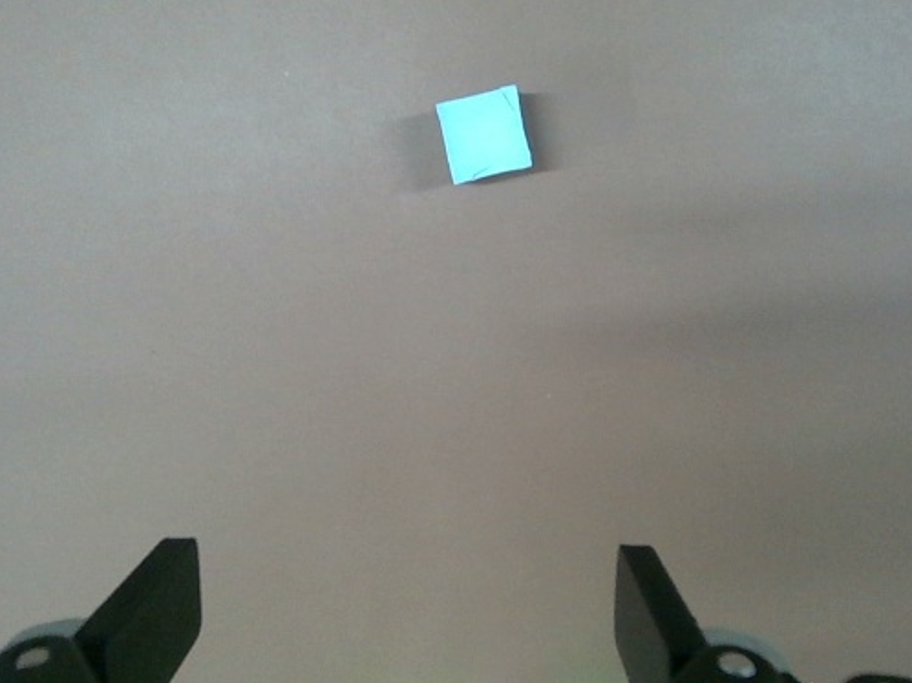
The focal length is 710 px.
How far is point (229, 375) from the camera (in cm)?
62.7
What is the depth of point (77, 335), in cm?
62.8
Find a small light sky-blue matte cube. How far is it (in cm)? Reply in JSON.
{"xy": [487, 145], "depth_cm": 52.4}
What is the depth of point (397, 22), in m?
0.558
